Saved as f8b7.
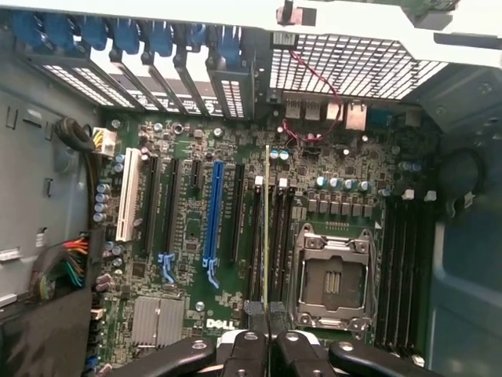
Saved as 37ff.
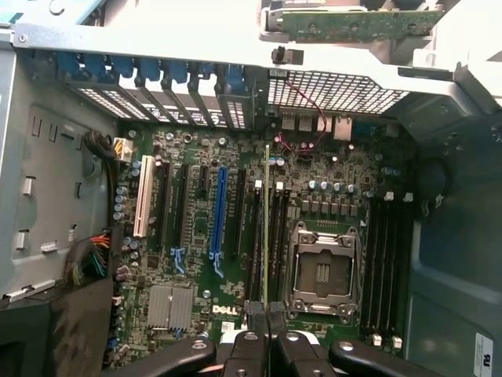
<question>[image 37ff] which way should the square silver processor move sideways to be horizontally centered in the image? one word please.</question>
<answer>right</answer>
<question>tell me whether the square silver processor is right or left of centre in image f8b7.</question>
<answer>right</answer>
